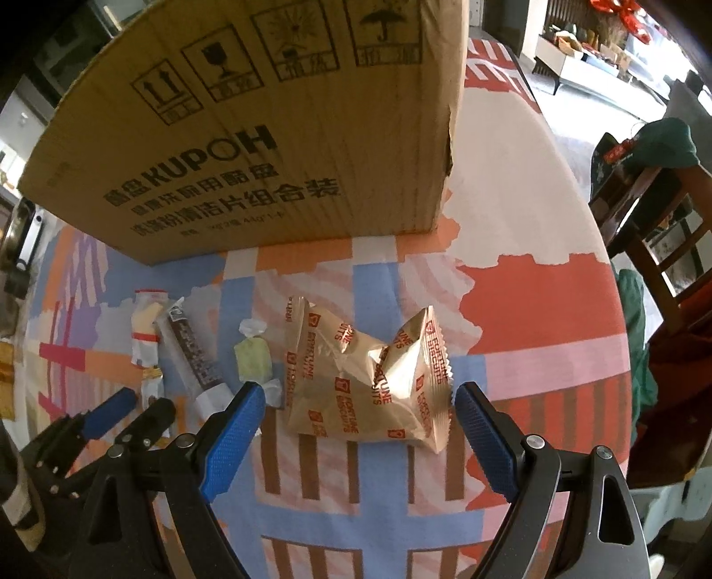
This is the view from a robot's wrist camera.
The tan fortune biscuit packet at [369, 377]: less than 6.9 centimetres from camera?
no

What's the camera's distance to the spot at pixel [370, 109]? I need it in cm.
roughly 6.6 centimetres

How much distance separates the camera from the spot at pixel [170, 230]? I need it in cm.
roughly 13.0 centimetres

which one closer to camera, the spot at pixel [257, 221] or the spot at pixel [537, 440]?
the spot at pixel [537, 440]

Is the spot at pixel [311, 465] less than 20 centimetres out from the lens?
yes

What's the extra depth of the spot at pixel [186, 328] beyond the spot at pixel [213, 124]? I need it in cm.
roughly 8.5 centimetres

